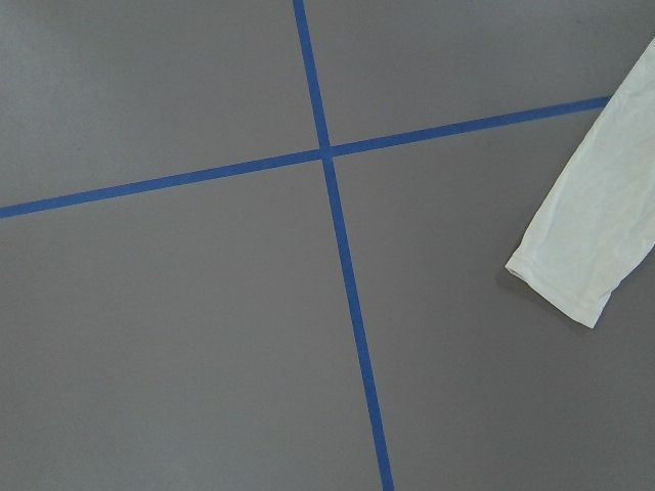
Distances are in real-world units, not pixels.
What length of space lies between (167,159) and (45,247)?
0.139 m

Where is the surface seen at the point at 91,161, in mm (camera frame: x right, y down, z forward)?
(-221, -82, 445)

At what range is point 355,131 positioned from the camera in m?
0.444

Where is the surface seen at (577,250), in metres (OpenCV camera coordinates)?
(0.226, 0.002, 0.430)

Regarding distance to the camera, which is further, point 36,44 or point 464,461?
point 36,44

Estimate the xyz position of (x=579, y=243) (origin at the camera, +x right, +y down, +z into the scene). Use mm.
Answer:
(228, -4, 431)

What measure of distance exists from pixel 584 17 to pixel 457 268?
0.878 ft

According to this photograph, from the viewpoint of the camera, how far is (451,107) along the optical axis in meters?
0.444

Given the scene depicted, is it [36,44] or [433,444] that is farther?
[36,44]

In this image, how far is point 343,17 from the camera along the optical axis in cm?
45.1

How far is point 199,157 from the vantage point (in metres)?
0.444

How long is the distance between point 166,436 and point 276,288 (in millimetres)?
165

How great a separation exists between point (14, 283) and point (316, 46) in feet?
1.174

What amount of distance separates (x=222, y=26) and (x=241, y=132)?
0.105 metres

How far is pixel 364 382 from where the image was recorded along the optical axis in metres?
0.430

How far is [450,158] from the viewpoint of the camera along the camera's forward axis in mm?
441

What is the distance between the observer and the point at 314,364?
16.96 inches

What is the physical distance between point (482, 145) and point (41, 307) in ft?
1.423

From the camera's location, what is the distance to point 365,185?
1.446 ft

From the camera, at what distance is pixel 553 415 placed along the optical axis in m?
0.426
